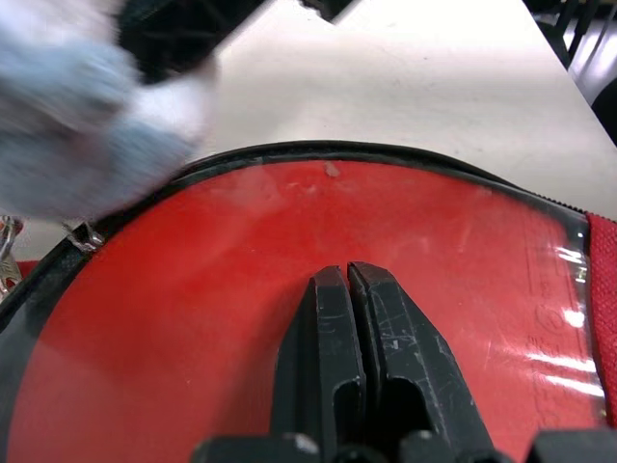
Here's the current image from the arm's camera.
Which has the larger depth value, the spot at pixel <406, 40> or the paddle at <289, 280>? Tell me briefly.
Looks like the spot at pixel <406, 40>.
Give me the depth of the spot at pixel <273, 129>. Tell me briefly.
About 20.6 cm.
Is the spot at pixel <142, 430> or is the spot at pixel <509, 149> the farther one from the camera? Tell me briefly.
The spot at pixel <509, 149> is further away.
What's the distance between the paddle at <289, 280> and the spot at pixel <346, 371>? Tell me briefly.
Close to 5.3 cm.
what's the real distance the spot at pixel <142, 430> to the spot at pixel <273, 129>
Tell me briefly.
Straight line: 16.0 cm.
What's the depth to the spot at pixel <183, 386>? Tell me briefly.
That's 9.2 cm.
